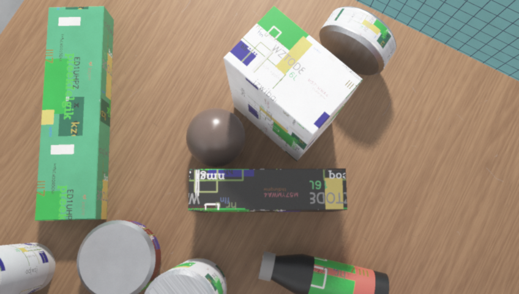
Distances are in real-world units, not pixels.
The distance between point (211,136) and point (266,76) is 112 mm.
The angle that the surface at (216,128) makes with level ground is 9 degrees.
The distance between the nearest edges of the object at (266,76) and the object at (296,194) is 18 mm.
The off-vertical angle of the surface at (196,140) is 53 degrees.
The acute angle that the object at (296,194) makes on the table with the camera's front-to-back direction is 90 degrees.
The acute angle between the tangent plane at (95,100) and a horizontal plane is 0 degrees.
